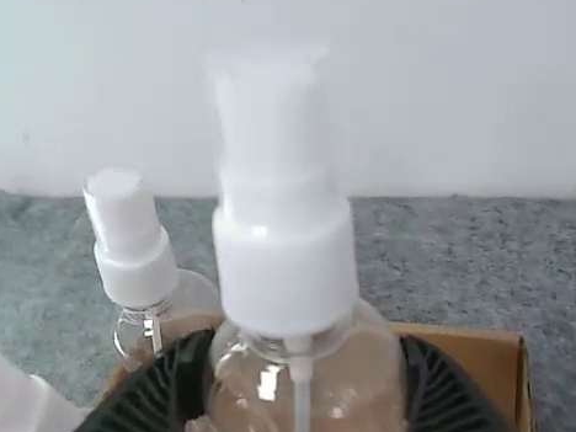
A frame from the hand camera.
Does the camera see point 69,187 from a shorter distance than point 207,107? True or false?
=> false
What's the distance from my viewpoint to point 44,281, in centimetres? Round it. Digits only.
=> 38
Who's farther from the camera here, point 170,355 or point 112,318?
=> point 112,318
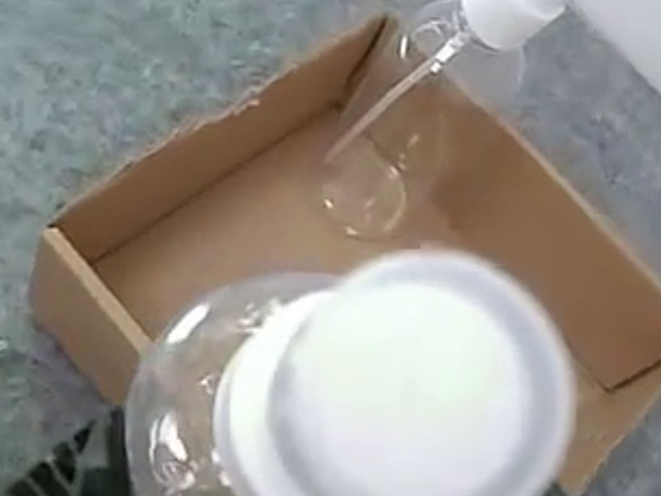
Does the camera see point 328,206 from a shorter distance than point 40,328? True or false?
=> false
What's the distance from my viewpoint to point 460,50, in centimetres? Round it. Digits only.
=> 33
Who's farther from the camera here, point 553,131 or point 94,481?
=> point 553,131
